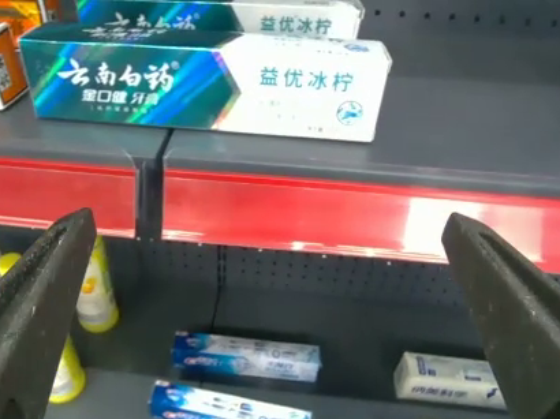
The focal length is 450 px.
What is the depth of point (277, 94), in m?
0.260
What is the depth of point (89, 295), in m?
0.609
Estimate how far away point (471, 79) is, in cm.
35.8
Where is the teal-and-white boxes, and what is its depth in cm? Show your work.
Position in the image: (206, 82)
Edges: (24, 66), (382, 93)
Apparent span = √((382 - 24)² + (93 - 66)²) = 359 px
Physical span ≈ 21.3 cm
Depth = focal length × physical span / apparent span = 450 × 21.3 / 359 = 26.7 cm
